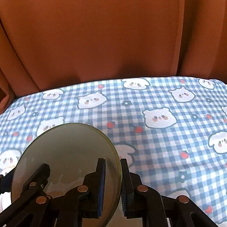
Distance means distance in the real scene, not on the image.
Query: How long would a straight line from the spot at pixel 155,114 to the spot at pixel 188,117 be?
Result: Roughly 111 mm.
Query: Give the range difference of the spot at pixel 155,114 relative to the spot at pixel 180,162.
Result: Roughly 111 mm.
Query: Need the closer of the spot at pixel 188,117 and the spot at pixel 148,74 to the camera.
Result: The spot at pixel 188,117.
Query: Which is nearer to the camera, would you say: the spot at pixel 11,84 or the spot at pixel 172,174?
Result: The spot at pixel 172,174.
